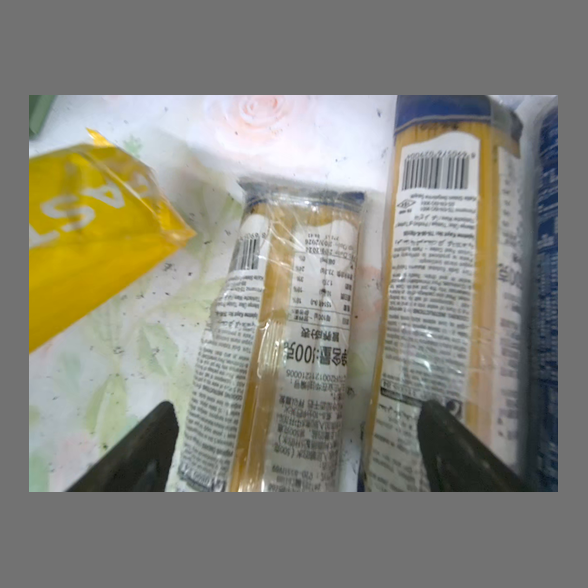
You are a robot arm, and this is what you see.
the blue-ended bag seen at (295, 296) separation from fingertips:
6 centimetres
